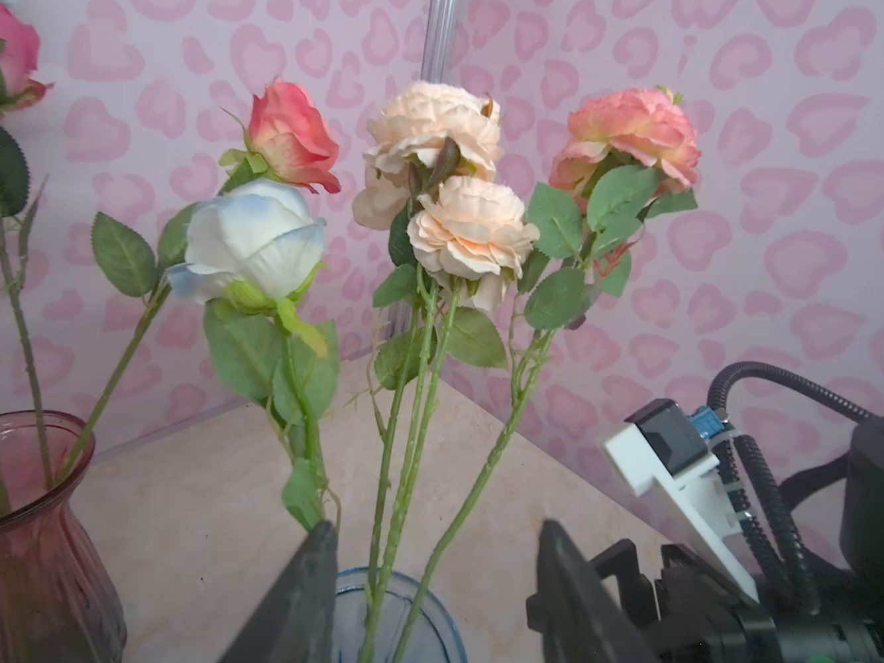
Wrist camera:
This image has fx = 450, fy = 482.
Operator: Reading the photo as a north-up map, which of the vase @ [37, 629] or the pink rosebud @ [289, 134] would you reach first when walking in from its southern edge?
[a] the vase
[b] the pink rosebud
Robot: [a] the vase
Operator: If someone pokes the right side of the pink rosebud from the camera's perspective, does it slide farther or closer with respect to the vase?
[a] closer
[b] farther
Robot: [a] closer
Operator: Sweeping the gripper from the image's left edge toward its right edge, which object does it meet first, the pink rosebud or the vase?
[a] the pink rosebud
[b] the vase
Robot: [b] the vase
